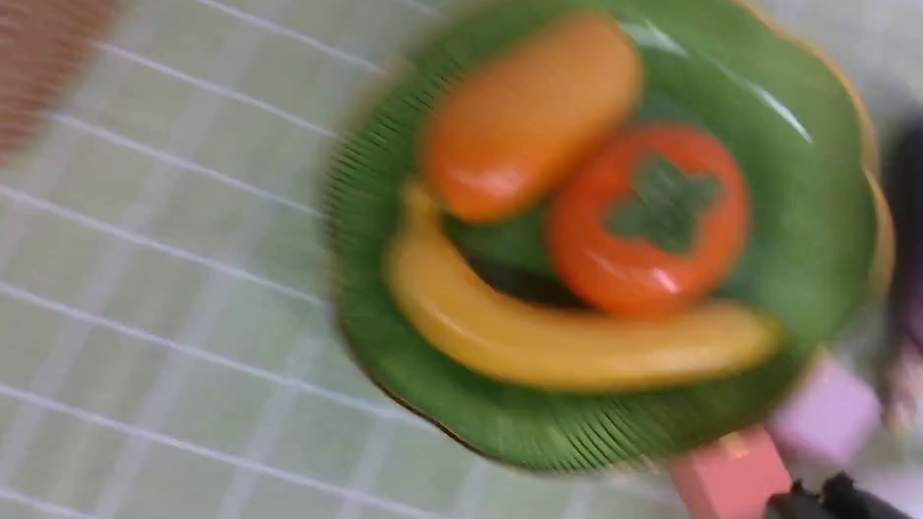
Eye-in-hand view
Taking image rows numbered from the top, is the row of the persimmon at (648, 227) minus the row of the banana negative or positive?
Negative.

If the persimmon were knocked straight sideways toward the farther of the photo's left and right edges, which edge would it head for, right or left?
Left.

